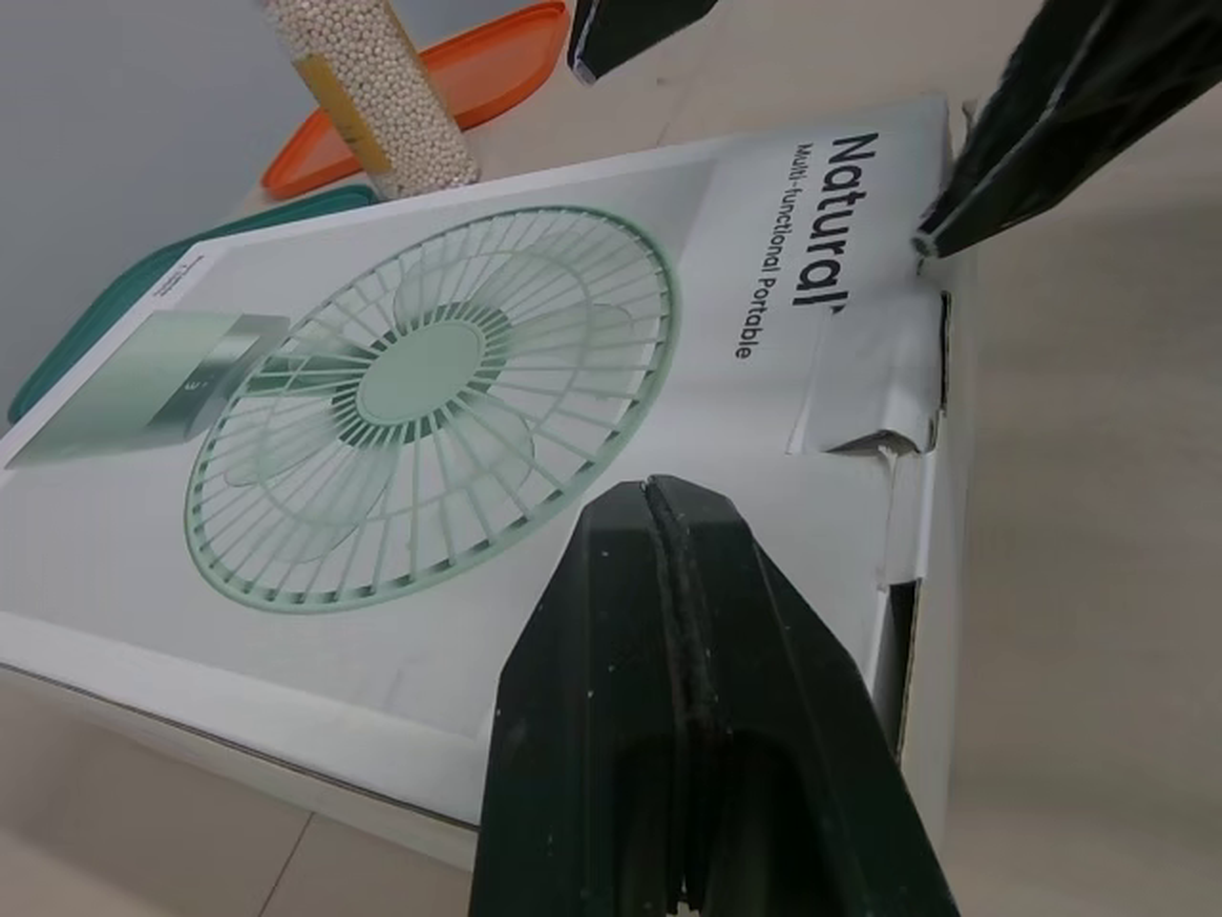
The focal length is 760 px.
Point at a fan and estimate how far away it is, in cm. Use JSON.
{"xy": [443, 405], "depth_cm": 14.7}
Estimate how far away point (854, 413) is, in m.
0.110
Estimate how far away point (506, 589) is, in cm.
11.1
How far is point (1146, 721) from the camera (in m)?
0.144
